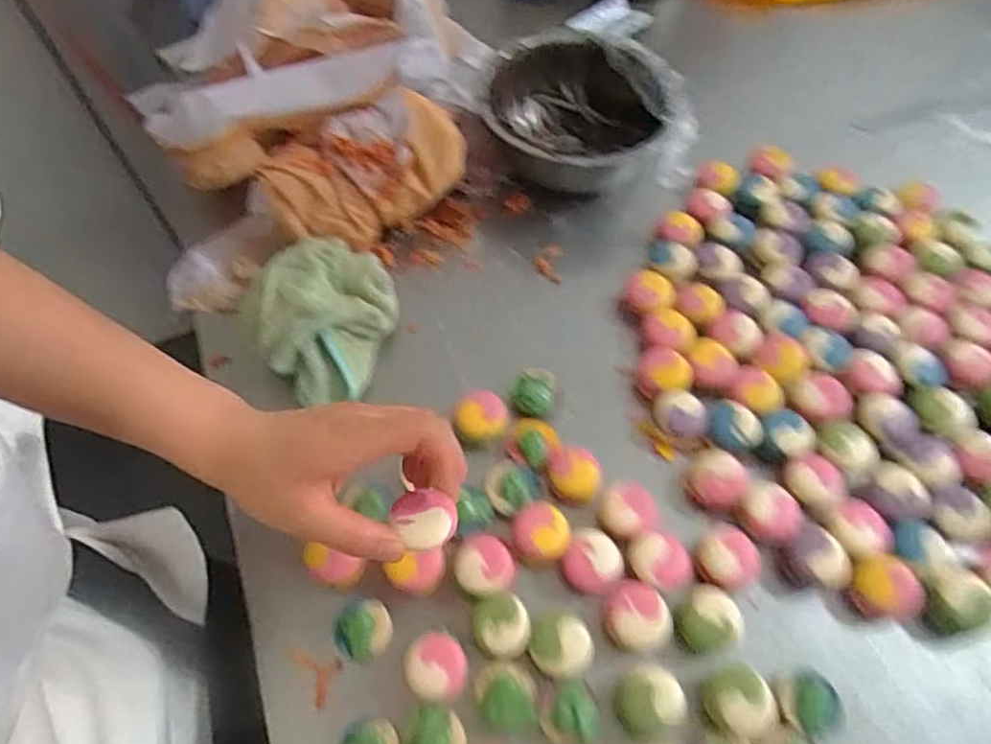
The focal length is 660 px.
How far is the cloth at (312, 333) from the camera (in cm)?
51.8
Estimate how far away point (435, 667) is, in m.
0.393
